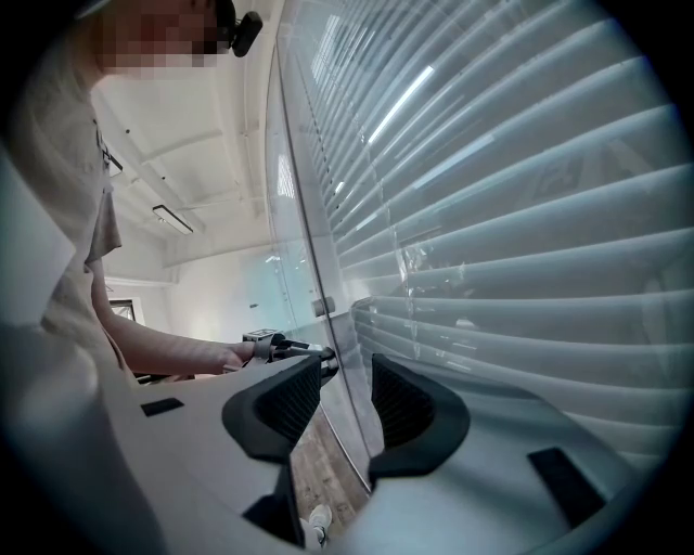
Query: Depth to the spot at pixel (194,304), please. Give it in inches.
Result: 130 inches.
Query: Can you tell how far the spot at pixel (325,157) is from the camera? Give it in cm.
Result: I'd say 23 centimetres.
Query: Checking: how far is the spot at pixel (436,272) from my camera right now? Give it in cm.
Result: Maybe 11 centimetres.
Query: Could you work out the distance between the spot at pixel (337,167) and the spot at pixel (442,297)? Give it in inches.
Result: The distance is about 8 inches.
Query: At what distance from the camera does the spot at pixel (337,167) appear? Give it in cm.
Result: Close to 21 centimetres.
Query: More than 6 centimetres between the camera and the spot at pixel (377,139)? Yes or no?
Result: Yes
